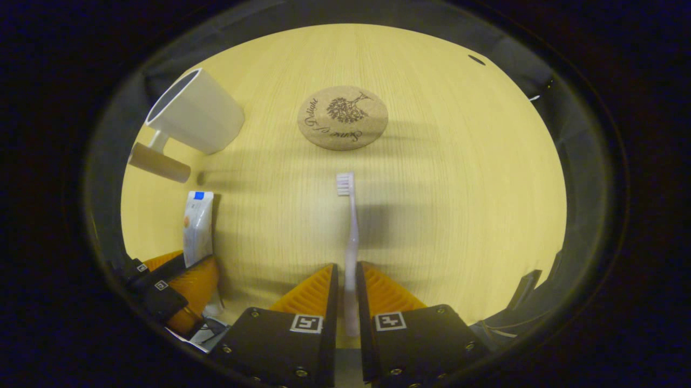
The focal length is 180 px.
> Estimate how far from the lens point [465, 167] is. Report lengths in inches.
6.4 inches
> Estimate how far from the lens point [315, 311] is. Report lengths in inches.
3.4 inches
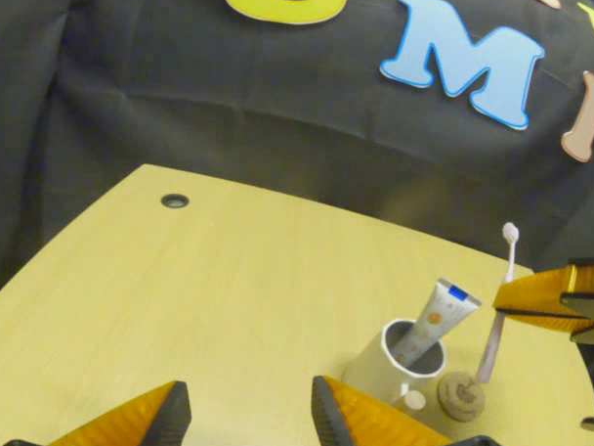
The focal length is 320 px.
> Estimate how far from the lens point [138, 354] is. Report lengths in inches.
10.8 inches
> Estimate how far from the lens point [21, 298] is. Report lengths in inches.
10.6 inches
